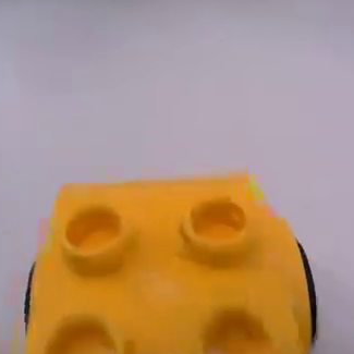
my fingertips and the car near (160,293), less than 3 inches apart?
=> yes
